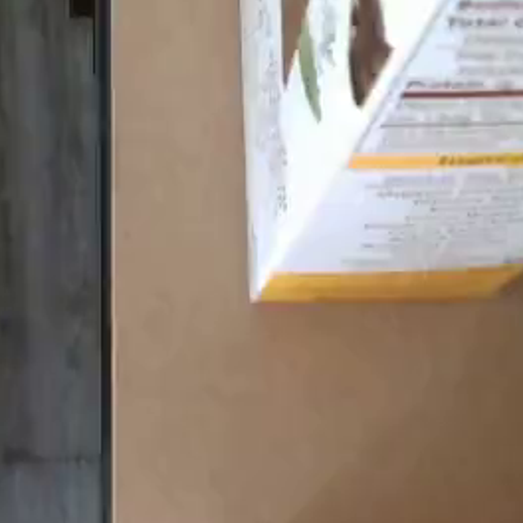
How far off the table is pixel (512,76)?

about 12.3 centimetres

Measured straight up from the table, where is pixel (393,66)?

about 12.6 centimetres

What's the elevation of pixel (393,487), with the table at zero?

about 0.0 centimetres

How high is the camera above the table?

about 25.2 centimetres

